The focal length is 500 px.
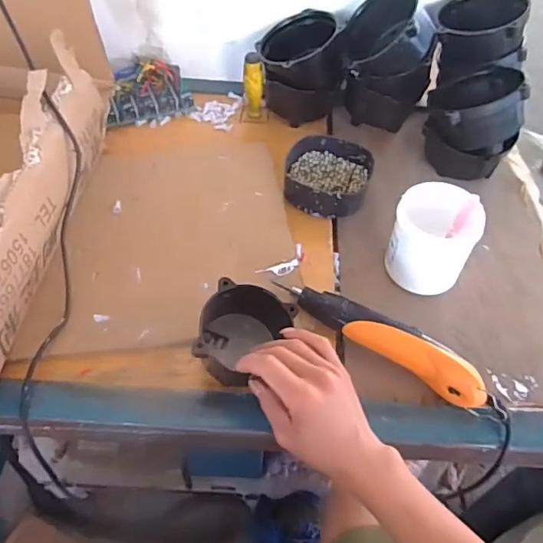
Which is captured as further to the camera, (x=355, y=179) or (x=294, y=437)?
(x=355, y=179)

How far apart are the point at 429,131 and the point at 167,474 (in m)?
0.783

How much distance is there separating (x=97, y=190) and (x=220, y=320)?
28.8cm

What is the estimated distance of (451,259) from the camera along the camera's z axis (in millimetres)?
614

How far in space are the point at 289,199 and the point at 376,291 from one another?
176mm

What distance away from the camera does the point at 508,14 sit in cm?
74.6

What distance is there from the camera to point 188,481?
3.410ft

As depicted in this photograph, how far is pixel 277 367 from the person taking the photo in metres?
0.439

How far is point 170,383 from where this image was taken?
0.542m

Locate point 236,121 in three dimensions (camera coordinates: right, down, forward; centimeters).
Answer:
(-5.9, -25.2, 84.0)

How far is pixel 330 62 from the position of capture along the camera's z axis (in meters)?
0.777

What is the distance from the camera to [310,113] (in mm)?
840

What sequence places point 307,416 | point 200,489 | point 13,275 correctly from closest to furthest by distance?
point 307,416 → point 13,275 → point 200,489

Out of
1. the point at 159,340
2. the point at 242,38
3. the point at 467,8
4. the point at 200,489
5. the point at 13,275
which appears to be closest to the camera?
the point at 13,275

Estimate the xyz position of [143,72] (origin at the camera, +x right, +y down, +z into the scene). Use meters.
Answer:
(-0.217, -0.338, 0.849)

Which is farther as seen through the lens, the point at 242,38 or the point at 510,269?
the point at 242,38

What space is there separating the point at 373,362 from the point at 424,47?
18.08 inches

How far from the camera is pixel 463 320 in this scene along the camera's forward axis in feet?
2.003

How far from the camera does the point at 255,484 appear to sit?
38.93 inches

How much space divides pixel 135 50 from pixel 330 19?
0.348m

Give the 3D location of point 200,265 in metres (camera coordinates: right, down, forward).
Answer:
(-0.089, -0.007, 0.627)

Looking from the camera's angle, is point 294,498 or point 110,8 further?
point 294,498

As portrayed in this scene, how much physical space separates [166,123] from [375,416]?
577 millimetres
